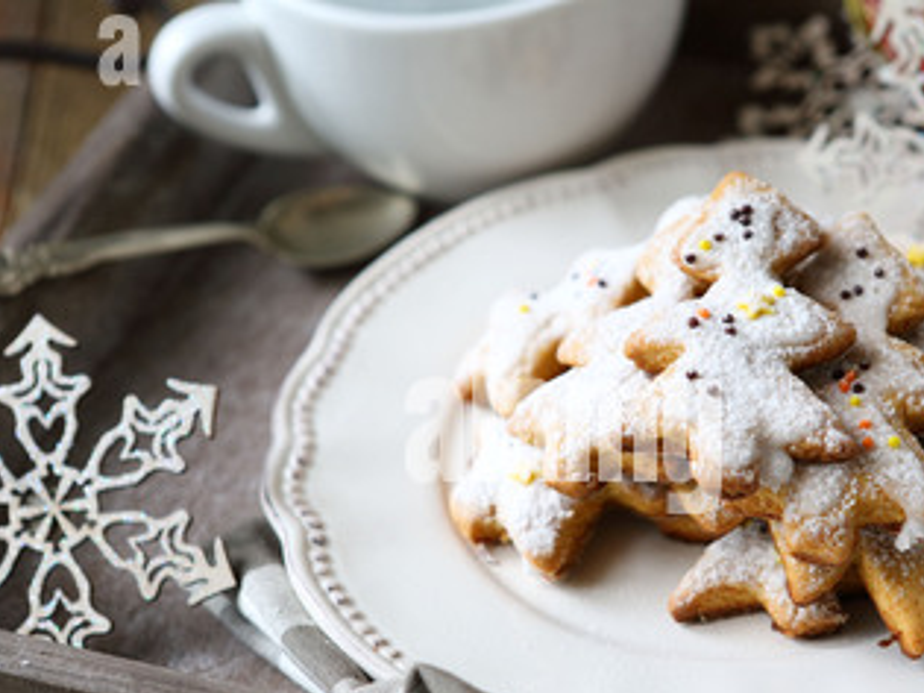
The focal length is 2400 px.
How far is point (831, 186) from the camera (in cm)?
62.3
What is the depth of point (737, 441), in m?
0.497
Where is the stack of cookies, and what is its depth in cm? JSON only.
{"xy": [767, 415], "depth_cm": 50.1}
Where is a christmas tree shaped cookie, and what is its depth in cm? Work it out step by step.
Position in the image: (869, 409)
Endpoints: (828, 588), (872, 221)
Span in the image = √((872 - 828)² + (588 - 221)²) = 370 px
Real span ≈ 7.9 cm
Distance from the camera = focal length · real span / span in the image = 2400 · 7.9 / 370 = 51.2 cm
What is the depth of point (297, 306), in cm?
63.2
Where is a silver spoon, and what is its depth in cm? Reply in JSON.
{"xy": [274, 233], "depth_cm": 64.5}
